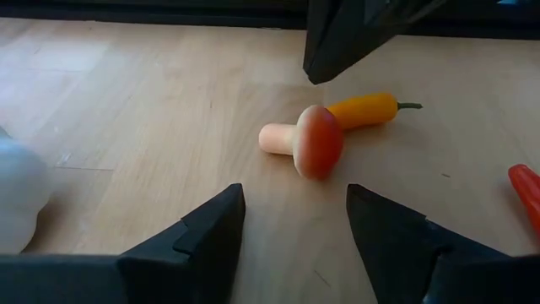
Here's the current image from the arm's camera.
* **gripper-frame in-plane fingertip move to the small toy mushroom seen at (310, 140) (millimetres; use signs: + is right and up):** 5, 24
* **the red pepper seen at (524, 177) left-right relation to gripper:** right
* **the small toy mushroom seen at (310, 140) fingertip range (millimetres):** 25
